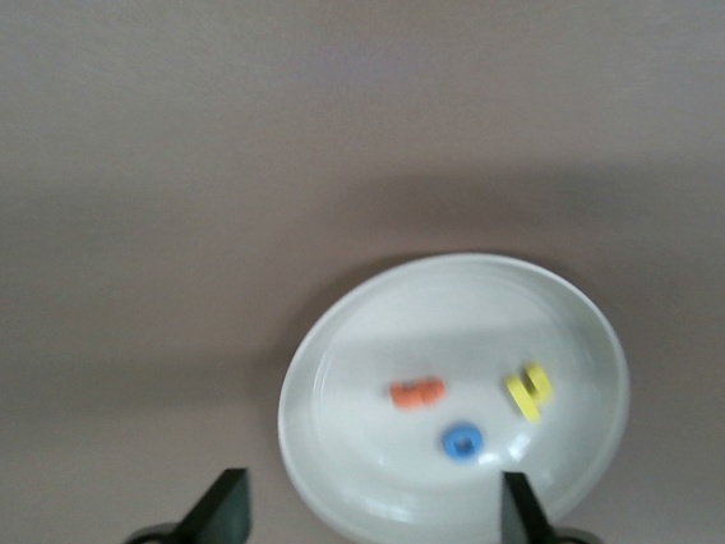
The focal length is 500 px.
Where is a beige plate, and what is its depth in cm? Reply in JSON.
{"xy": [435, 307], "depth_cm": 27.8}
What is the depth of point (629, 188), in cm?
26.7
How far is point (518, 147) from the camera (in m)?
0.254
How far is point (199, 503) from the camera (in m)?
0.129
